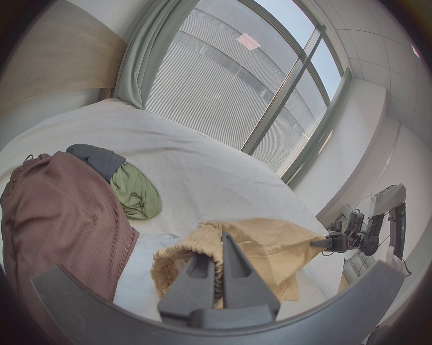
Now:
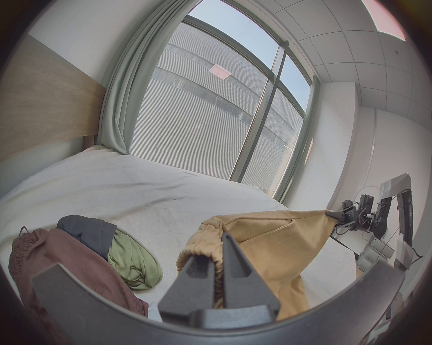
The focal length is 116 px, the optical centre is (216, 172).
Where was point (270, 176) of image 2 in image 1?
[281, 157]
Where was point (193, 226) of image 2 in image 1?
[199, 176]
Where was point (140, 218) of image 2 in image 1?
[149, 158]
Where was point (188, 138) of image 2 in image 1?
[206, 101]
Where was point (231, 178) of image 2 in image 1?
[242, 149]
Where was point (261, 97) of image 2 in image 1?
[287, 76]
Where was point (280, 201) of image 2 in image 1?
[287, 183]
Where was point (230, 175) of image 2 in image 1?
[242, 147]
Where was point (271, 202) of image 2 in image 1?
[277, 180]
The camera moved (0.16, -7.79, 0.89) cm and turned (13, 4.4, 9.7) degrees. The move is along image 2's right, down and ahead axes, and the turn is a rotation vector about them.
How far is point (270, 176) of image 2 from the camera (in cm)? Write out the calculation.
Same point in image 1: (281, 157)
Lens distortion: too large to triangulate
Depth by eye ≈ 184.2 cm
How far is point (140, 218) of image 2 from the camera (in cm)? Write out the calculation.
Same point in image 1: (149, 158)
Lens distortion: too large to triangulate
Depth by eye ≈ 32.6 cm
